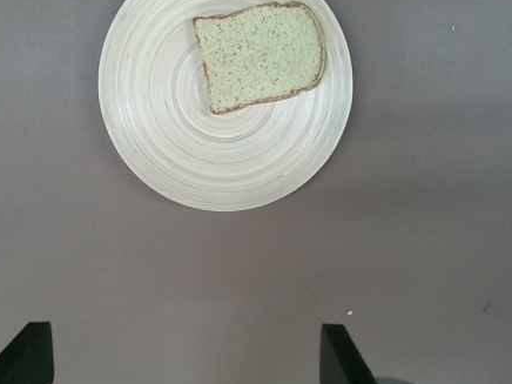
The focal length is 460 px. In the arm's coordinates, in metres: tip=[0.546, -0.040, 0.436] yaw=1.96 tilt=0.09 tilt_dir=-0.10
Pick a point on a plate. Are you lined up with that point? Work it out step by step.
Plate: at (236, 161)
Where the gripper would land: (221, 171)
Offset right in the picture ≈ 0.020 m
Offset up in the picture ≈ 0.011 m
Picture right, in the arm's axes = (cos(yaw), sin(yaw)) = (cos(1.96), sin(1.96)) = (-0.379, 0.925)
Picture up, in the arm's axes = (-sin(yaw), cos(yaw)) = (-0.925, -0.379)
Move = offset right · picture right + offset up · picture up = 0.020 · (-0.379, 0.925) + 0.011 · (-0.925, -0.379) = (-0.018, 0.014) m
Goal = tip + move = (0.546, -0.040) + (-0.018, 0.014) = (0.528, -0.026) m
Distance to move = √((-0.018)² + 0.014²) = 0.023 m
Lined up (within 0.02 m)? 0.023 ≥ 0.02, so no
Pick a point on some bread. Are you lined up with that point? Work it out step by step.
Bread: at (262, 51)
Where the gripper would land: (221, 171)
Offset right in the picture ≈ 0.052 m
Offset up in the picture ≈ 0.144 m
Picture right, in the arm's axes = (cos(yaw), sin(yaw)) = (cos(1.96), sin(1.96)) = (-0.379, 0.925)
Picture up, in the arm's axes = (-sin(yaw), cos(yaw)) = (-0.925, -0.379)
Move = offset right · picture right + offset up · picture up = 0.052 · (-0.379, 0.925) + 0.144 · (-0.925, -0.379) = (-0.153, -0.006) m
Goal = tip + move = (0.546, -0.040) + (-0.153, -0.006) = (0.393, -0.046) m
Distance to move = √((-0.153)² + (-0.006)²) = 0.153 m
Lined up (within 0.02 m)? 0.153 ≥ 0.02, so no
